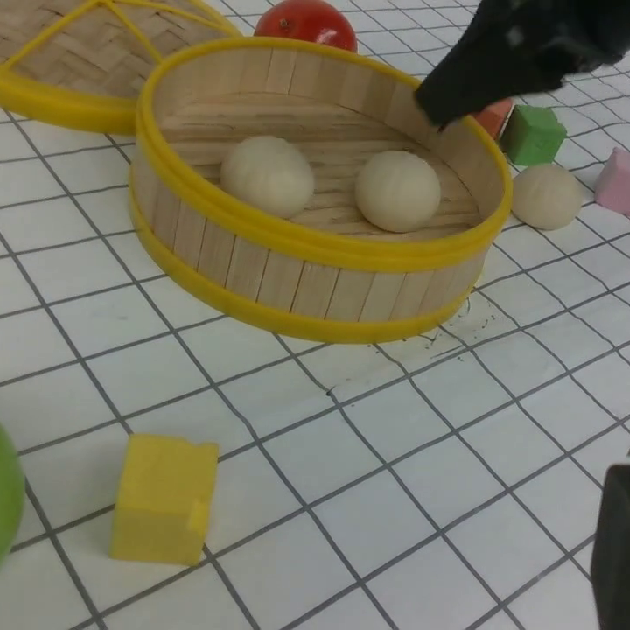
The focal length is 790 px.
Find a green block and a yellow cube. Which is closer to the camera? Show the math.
Green block: at (535, 132), depth ≈ 62.1 cm
Yellow cube: at (161, 510), depth ≈ 28.8 cm
Compare the depths: 28.8 < 62.1
Closer: yellow cube
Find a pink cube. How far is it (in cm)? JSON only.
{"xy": [628, 180], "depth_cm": 60.5}
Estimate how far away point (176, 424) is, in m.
0.359
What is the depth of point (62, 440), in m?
0.336
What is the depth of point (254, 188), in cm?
42.6
